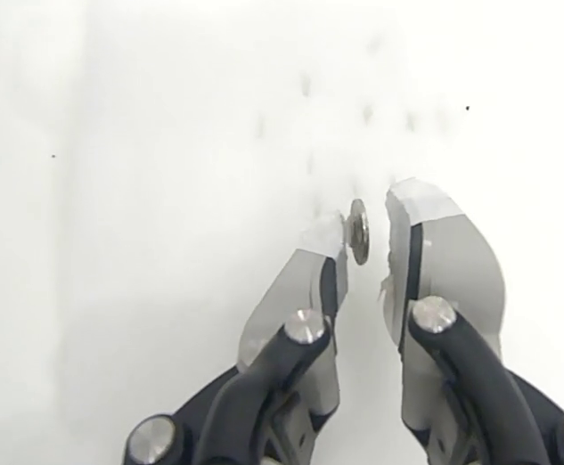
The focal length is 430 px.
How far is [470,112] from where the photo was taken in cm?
15.4

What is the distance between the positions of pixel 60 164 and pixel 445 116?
0.444 ft

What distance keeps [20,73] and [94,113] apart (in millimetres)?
28

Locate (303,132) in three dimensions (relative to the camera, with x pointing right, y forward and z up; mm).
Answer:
(8, 150, 36)

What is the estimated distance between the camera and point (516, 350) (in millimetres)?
141

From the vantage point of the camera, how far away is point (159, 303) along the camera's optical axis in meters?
0.141

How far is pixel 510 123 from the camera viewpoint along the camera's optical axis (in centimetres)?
15.4

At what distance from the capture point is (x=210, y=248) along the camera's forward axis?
5.65 inches

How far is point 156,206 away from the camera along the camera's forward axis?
0.145 m

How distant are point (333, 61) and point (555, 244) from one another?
0.361ft

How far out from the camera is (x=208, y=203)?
0.478 ft

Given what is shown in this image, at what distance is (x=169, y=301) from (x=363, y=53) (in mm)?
112

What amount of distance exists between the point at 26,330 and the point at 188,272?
0.050 metres

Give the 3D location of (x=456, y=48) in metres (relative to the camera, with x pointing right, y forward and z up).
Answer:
(0.070, 0.158, 0.075)

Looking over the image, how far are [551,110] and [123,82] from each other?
0.538 feet

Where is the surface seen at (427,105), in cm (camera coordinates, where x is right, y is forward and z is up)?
(5.6, 15.4, 4.9)

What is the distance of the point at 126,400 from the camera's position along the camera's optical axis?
137 millimetres

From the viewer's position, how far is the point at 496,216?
14.9cm
